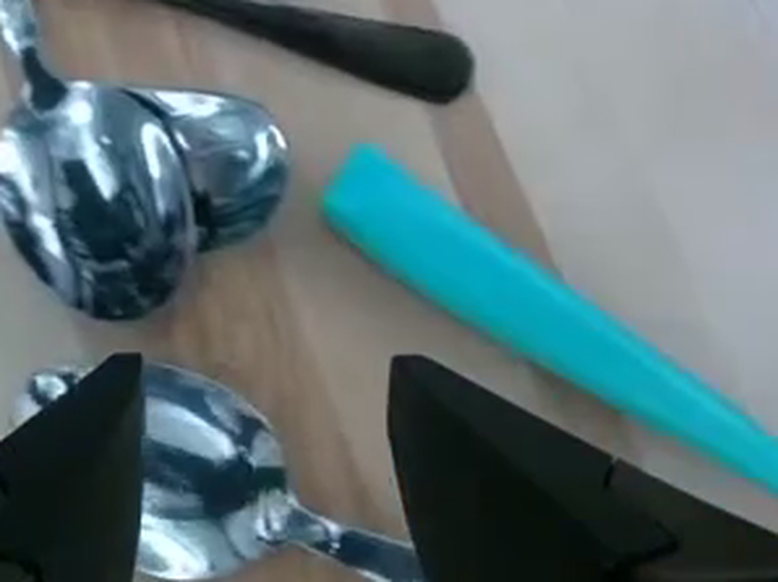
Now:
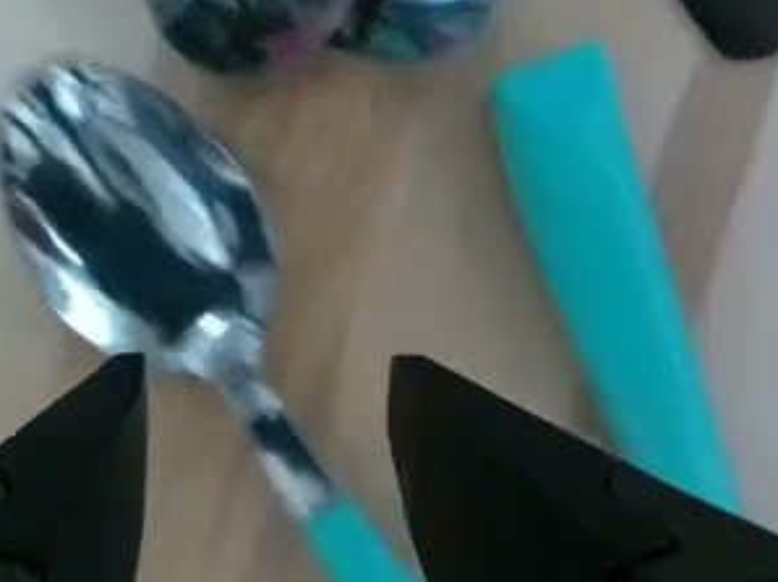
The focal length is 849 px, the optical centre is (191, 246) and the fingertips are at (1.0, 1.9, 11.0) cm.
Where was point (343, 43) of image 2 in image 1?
[205, 246]
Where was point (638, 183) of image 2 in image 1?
[451, 207]
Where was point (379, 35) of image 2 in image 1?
[223, 227]
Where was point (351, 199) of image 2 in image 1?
[281, 345]
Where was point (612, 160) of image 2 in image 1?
[423, 203]
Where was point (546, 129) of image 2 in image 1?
[369, 209]
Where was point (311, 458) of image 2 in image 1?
[390, 547]
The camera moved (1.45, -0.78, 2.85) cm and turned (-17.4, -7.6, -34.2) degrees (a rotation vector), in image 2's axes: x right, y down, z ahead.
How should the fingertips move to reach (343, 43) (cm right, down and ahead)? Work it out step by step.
In image 1: (205, 246)
Lens distortion: small
With the camera's turn undone = (205, 246) rotated by (17.4, 7.6, 34.2) degrees = (391, 37)
Parallax in x = 391 - 343 = 48 px
Pixels from centre = 391 - 191 = 200 px
Depth = (focal length · move right - pixels from centre · move ahead) / parallax = (849 · 1.45 - 200 · 2.85) / 48 = (1231.05 - 570) / 48 = 661.05 / 48 = 13.8 cm
Right of the camera = (x - centre x) · depth / focal length = (343 - 191) · 13.8 / 849 = 2.5 cm
Down from the camera = (y - centre y) · depth / focal length = (43 - 246) · 13.8 / 849 = -3.3 cm
From the fingertips = (right, down, depth) - fingertips = (2.5, -3.3, 13.8) - (1.0, 1.9, 11.0) = (1.5, -5.2, 2.8) cm
Would closing now pinch that exact spot? no
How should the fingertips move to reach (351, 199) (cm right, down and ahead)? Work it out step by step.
In image 1: (281, 345)
Lens distortion: small
With the camera's turn undone = (281, 345) rotated by (17.4, 7.6, 34.2) degrees = (394, 168)
Parallax in x = 394 - 351 = 43 px
Pixels from centre = 394 - 191 = 203 px
Depth = (focal length · move right - pixels from centre · move ahead) / parallax = (849 · 1.45 - 203 · 2.85) / 43 = (1231.05 - 578.55) / 43 = 652.5 / 43 = 15.2 cm
Right of the camera = (x - centre x) · depth / focal length = (351 - 191) · 15.2 / 849 = 2.9 cm
Down from the camera = (y - centre y) · depth / focal length = (199 - 246) · 15.2 / 849 = -0.8 cm
From the fingertips = (right, down, depth) - fingertips = (2.9, -0.8, 15.2) - (1.0, 1.9, 11.0) = (1.9, -2.7, 4.2) cm
Would closing now pinch that exact spot? no
